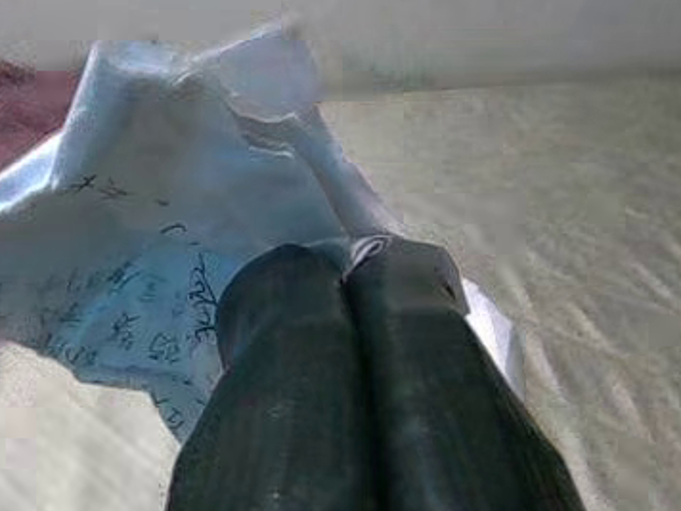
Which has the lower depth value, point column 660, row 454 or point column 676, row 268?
Point column 660, row 454
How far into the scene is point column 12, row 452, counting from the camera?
Around 656 mm
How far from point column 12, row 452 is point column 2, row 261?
Around 631 mm
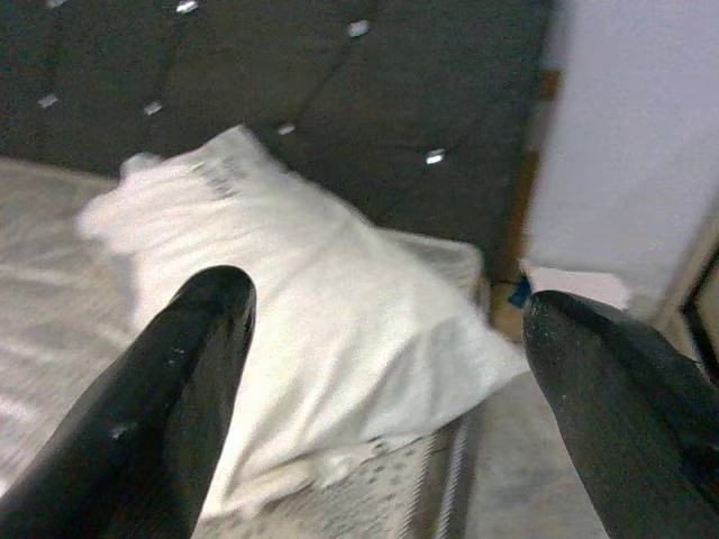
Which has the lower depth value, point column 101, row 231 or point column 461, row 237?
Point column 101, row 231
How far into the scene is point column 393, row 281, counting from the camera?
Around 494 mm
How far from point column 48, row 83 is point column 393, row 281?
Around 857 mm
